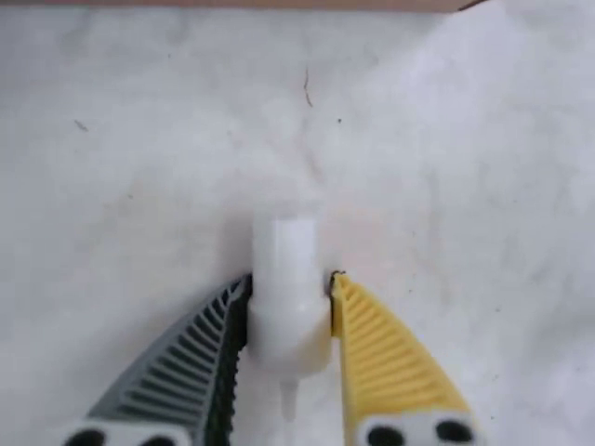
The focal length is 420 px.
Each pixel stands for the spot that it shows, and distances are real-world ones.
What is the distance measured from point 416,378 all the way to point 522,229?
0.258ft

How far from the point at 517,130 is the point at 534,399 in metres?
0.097

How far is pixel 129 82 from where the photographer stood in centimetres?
10.8

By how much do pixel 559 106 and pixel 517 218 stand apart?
39 millimetres

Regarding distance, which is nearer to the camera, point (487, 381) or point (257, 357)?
point (257, 357)

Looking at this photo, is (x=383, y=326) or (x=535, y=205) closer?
(x=383, y=326)

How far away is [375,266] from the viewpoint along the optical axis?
0.131 meters

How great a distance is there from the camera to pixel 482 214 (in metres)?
0.137

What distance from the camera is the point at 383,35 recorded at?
0.395 feet

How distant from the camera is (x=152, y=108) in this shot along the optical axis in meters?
0.110

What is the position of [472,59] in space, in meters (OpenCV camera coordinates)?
(0.053, -0.050, 0.128)

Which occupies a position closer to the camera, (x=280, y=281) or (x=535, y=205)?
(x=280, y=281)

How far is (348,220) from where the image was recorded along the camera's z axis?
0.127 m

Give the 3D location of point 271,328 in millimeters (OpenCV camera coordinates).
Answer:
(-7, 27, 106)

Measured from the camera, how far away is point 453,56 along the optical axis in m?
0.126

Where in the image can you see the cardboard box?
(233, 5)

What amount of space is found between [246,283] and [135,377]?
0.132ft

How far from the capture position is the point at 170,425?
7.6 cm
